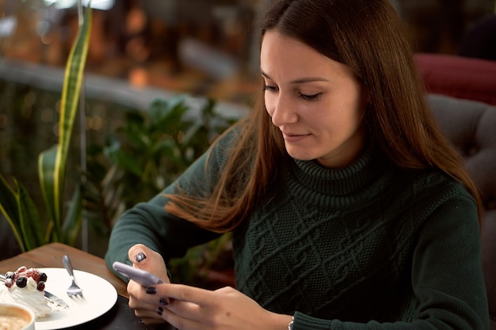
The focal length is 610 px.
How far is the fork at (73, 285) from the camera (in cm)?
109.7
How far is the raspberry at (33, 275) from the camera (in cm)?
103.6
